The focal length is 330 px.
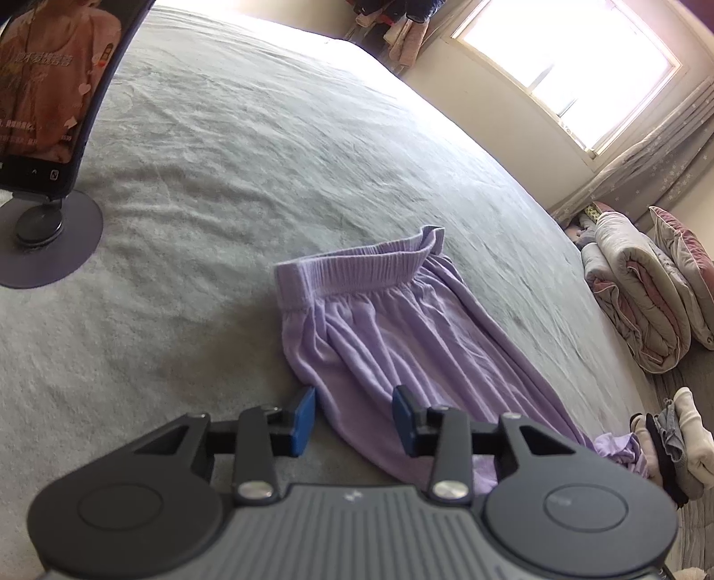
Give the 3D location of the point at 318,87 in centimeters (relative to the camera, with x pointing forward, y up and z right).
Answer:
(50.6, 41.5, -6.1)

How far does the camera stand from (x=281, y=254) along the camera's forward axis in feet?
0.681

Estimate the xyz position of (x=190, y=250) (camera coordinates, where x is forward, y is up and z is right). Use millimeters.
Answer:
(170, 35, -91)

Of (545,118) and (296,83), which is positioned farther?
(545,118)

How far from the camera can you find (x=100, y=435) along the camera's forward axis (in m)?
0.096

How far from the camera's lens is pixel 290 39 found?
73.4cm

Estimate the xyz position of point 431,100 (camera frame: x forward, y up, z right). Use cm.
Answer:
(209.7, 161.6, 59.6)

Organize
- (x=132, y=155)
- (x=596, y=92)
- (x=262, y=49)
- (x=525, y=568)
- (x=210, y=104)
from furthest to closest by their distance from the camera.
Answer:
(x=596, y=92), (x=262, y=49), (x=210, y=104), (x=132, y=155), (x=525, y=568)

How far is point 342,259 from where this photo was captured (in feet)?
0.637

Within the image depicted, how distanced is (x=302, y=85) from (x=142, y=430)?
0.562m

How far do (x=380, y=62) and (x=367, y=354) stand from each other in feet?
8.640

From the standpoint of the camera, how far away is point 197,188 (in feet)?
0.657

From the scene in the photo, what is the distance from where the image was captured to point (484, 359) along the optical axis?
10.28 inches

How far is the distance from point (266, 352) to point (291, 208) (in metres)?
0.128

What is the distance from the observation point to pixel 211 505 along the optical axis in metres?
0.053

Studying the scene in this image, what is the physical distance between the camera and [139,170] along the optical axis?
0.588 ft

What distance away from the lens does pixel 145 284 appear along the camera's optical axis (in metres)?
0.143

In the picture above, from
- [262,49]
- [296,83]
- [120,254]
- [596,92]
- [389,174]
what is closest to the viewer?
[120,254]

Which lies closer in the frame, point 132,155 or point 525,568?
point 525,568

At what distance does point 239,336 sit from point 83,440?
0.091 meters

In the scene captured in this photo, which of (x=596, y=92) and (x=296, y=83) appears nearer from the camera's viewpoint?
(x=296, y=83)

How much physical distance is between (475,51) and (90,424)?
2785 millimetres

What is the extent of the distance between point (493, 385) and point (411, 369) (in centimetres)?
9.5
